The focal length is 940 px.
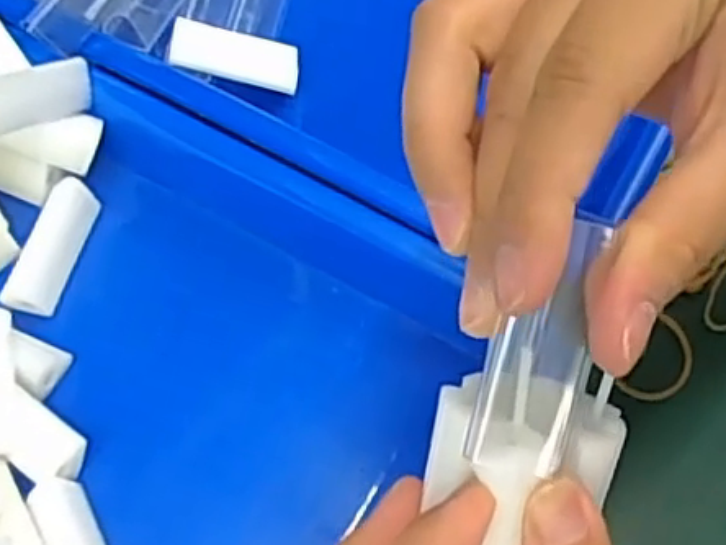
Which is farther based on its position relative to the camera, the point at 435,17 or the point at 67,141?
the point at 67,141

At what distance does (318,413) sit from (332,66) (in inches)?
6.28

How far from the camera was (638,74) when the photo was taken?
0.557 feet

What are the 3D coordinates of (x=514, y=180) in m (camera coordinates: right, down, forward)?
(0.028, -0.017, 0.172)

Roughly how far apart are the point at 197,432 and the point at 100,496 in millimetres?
34

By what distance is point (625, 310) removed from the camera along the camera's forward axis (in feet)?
0.57

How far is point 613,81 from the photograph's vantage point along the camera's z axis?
0.17 m

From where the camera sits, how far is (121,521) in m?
0.29

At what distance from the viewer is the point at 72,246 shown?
0.34 meters

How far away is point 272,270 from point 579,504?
0.551 ft

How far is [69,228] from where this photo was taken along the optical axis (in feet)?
1.10

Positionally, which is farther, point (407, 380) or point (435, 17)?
point (407, 380)

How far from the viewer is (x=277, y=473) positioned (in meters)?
0.30

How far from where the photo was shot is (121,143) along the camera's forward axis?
351mm

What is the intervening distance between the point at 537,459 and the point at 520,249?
4.9cm

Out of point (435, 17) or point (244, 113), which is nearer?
point (435, 17)

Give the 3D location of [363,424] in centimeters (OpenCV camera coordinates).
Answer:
(0.0, 5.0, 31.1)

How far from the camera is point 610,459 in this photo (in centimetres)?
20.1

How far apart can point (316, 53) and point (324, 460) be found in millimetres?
180

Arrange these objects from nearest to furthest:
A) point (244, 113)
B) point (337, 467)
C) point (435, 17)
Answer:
point (435, 17) → point (337, 467) → point (244, 113)

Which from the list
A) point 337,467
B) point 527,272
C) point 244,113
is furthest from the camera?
point 244,113

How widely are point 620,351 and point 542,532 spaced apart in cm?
4.3

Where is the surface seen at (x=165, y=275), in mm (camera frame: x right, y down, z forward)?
(-68, 1, 337)
